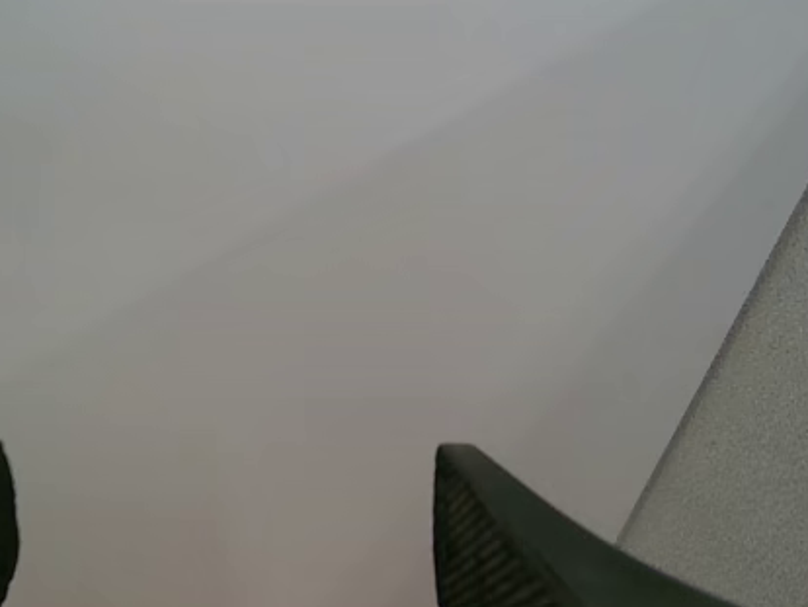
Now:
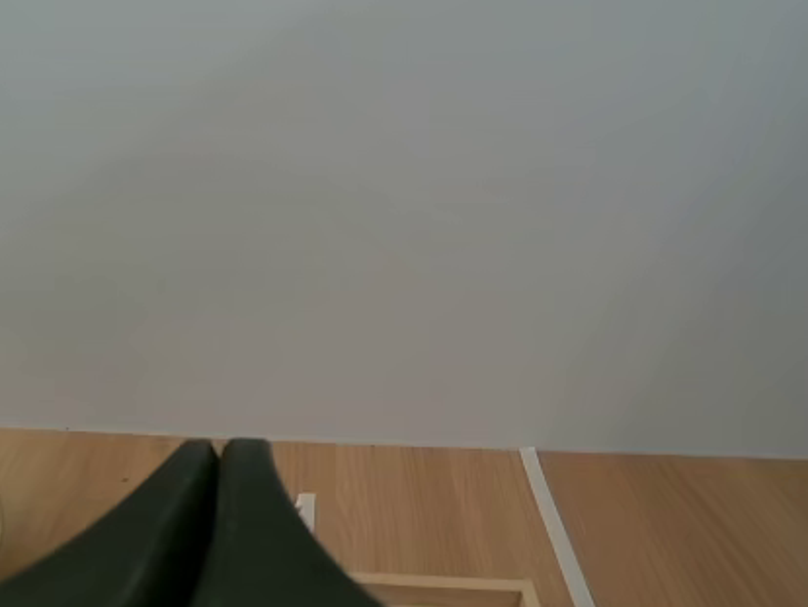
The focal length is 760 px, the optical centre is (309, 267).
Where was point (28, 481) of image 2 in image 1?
out of view
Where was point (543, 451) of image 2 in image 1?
out of view
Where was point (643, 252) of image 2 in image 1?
[394, 512]
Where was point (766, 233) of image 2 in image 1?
hidden
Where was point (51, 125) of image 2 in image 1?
out of view
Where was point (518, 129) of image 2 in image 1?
[277, 437]
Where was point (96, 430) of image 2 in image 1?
out of view
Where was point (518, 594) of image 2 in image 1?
out of view
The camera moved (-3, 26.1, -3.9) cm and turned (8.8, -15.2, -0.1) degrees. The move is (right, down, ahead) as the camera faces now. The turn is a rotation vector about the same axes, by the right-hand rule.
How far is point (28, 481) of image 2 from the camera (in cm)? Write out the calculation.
Match in image 1: out of view, so can't triangulate
Depth ≈ 52.8 cm
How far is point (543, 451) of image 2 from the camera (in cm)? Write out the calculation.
Match in image 1: out of view, so can't triangulate
Depth ≈ 57.1 cm
